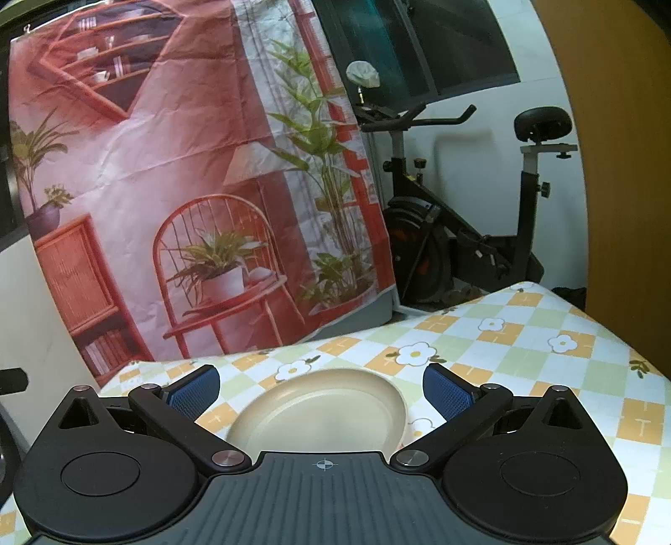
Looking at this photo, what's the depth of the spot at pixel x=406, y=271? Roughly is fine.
55 inches
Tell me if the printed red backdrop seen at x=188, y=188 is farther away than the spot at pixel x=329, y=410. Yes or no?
yes
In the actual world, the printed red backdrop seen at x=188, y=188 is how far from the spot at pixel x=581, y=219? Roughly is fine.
56 inches
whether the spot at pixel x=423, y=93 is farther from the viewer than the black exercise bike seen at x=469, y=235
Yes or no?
yes
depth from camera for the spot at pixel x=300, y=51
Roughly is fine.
38 inches
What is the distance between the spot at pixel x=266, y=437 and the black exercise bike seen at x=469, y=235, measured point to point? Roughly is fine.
37 inches
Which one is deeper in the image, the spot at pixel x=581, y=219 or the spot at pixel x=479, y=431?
the spot at pixel x=581, y=219
